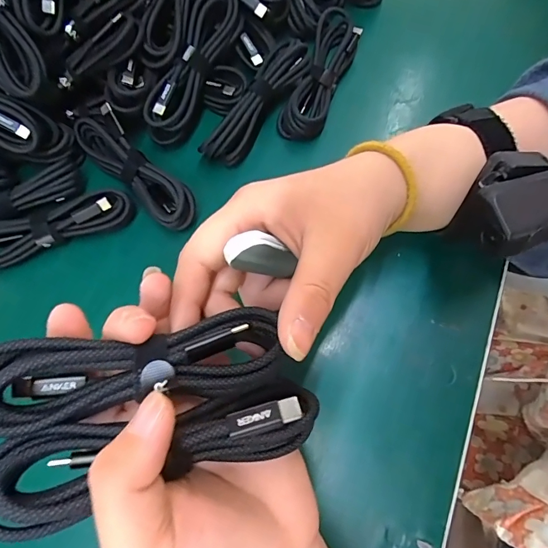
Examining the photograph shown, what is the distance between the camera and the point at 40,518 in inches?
4.71

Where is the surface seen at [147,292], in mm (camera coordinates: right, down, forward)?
(-51, 8, 163)

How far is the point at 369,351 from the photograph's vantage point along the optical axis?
10.26 inches

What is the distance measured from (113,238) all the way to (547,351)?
412mm

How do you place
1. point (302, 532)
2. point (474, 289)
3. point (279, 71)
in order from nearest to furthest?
point (302, 532) → point (474, 289) → point (279, 71)

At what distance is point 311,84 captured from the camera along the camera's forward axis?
0.308 m

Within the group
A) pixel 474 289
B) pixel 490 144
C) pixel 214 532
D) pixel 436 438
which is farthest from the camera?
pixel 474 289

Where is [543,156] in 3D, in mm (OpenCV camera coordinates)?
(139, -61, 207)

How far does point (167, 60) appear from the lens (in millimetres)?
290

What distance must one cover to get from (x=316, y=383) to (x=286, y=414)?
0.117 m

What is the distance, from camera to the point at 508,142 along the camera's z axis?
0.214 m

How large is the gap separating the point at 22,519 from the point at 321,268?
12.6cm

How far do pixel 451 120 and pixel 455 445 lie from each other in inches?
7.37

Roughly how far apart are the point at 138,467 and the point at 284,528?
6.4cm

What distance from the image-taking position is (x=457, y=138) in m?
0.217

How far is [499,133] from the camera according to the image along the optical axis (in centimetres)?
21.6

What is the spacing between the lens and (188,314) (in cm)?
17.0

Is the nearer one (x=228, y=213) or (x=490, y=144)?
(x=228, y=213)

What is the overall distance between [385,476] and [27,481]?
185mm

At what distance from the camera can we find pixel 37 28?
9.93 inches

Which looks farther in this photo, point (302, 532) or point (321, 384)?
point (321, 384)

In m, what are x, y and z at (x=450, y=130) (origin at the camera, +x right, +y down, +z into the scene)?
(0.097, -0.079, 0.221)

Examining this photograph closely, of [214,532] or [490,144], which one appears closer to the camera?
[214,532]
